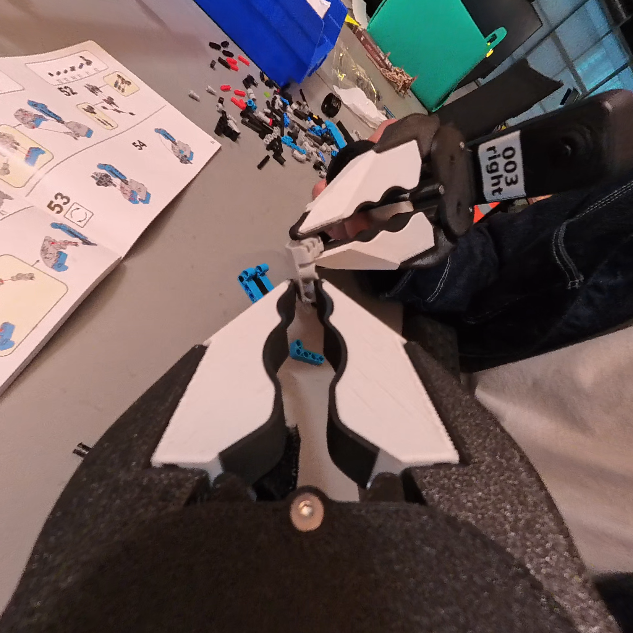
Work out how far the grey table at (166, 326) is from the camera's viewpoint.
About 0.200 metres from the camera.

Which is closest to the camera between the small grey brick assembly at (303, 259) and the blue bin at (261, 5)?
The nearer one is the small grey brick assembly.

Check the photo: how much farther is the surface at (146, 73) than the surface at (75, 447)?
I'd say 0.138 metres.

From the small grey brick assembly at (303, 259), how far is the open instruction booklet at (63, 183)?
About 0.166 metres, straight-line.

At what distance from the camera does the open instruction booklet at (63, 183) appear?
It's about 0.181 metres away.

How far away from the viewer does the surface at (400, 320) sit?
Roughly 0.400 metres from the viewpoint.

